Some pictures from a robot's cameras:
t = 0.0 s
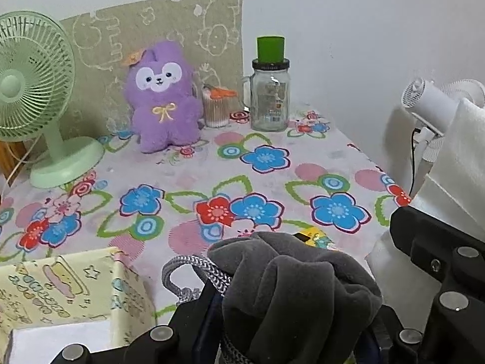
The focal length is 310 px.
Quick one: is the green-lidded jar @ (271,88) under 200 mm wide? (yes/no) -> yes
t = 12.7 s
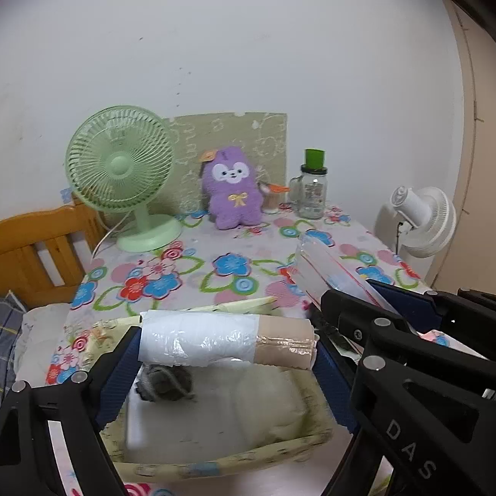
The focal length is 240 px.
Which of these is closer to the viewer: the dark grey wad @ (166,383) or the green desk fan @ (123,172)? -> the dark grey wad
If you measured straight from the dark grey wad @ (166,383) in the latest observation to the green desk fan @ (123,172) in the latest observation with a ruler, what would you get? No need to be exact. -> 349 mm
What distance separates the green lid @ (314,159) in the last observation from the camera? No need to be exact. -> 514 mm
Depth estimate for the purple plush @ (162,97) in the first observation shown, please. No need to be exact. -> 511 mm
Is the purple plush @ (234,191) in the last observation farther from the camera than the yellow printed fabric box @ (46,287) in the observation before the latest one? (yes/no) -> yes
